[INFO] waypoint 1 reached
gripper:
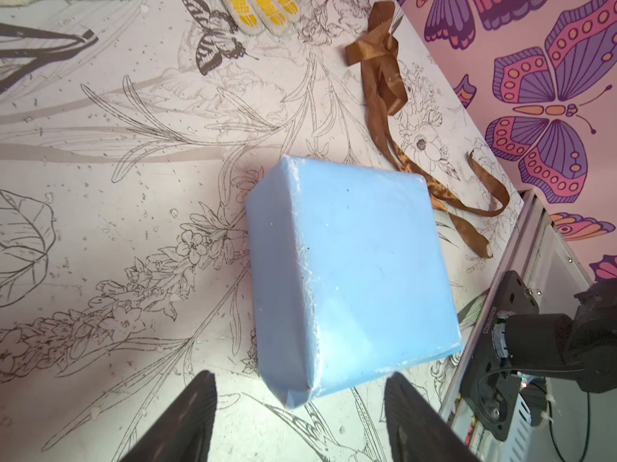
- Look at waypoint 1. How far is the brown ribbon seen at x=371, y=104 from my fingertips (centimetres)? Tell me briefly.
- 32.1 centimeters away.
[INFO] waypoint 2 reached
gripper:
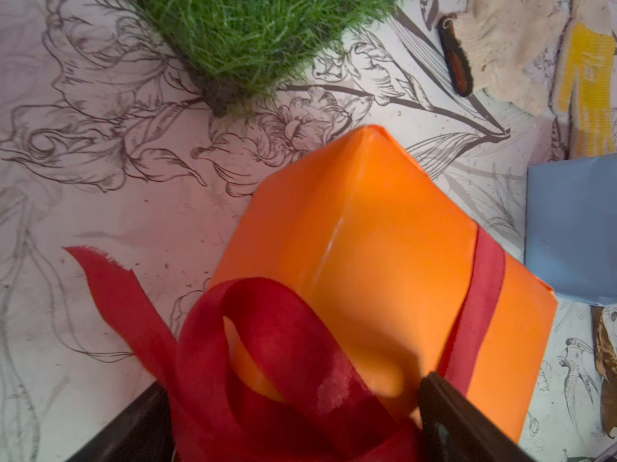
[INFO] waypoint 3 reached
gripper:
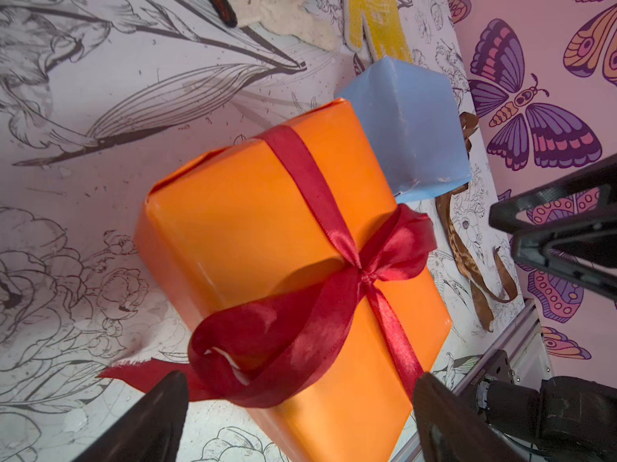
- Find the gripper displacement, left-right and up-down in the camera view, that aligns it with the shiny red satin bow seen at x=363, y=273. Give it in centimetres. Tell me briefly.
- Translate 3.3 centimeters to the right and 0.4 centimeters up.
